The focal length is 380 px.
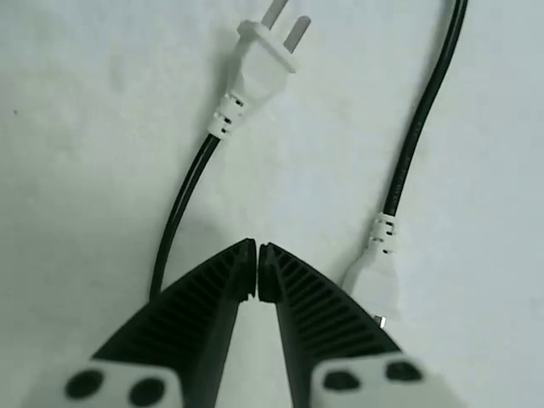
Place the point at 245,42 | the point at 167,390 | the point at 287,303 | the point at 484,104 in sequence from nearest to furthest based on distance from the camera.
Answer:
the point at 167,390, the point at 287,303, the point at 245,42, the point at 484,104

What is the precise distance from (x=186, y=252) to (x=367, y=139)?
8.6cm

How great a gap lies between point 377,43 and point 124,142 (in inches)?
4.29

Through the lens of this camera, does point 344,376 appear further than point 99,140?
No

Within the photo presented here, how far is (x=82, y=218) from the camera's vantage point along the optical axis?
0.468ft

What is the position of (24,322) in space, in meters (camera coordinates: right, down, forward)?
(-0.087, 0.044, 0.139)

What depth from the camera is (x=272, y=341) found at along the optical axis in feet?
0.506

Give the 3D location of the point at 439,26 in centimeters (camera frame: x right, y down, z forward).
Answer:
(7.3, -7.3, 16.4)

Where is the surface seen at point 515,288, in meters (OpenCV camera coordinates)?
(0.109, 0.039, 0.169)

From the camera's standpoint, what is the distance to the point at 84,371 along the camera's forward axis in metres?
0.073

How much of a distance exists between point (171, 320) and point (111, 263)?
0.062m

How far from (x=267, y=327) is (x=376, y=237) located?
5.6 cm

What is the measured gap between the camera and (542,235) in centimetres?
17.1

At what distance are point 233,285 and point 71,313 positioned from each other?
0.072 meters

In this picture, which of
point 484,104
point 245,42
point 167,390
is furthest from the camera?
point 484,104

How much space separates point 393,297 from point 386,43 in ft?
0.339

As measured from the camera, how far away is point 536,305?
0.561 ft

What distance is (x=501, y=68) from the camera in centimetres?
16.9

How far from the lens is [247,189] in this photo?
15.2 centimetres

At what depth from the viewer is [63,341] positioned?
5.56 inches

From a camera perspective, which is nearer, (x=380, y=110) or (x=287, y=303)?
(x=287, y=303)

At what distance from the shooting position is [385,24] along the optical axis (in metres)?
0.160
